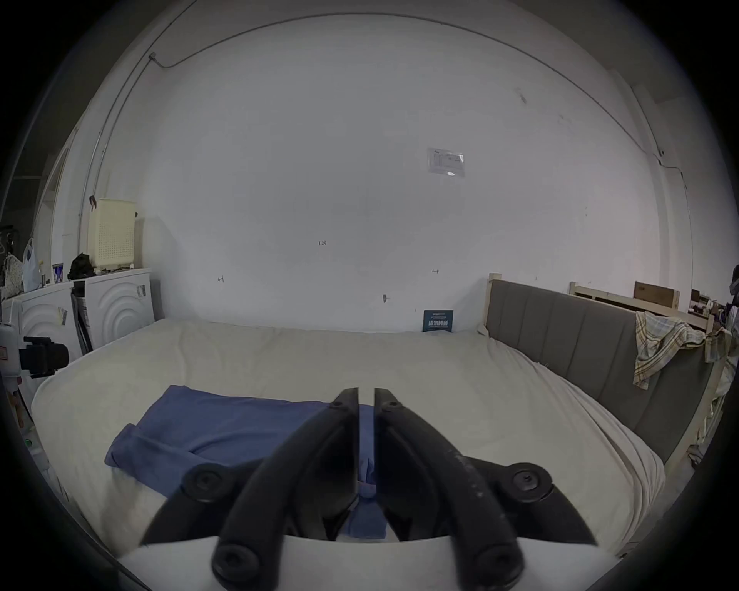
Query: How far away does the spot at x=529, y=155 sit from the point where this was shot, in cm?
Result: 102.5 centimetres
Query: Are the camera and the spot at x=387, y=236 separated by more than 200 centimetres? Reply YES or NO.
Result: NO
Query: what is distance of the spot at x=371, y=118 to the camera
Give it in cm.
Result: 98.7 centimetres
Query: Less than 250 centimetres between the lens and the spot at x=241, y=321? Reply YES or NO.
Result: YES
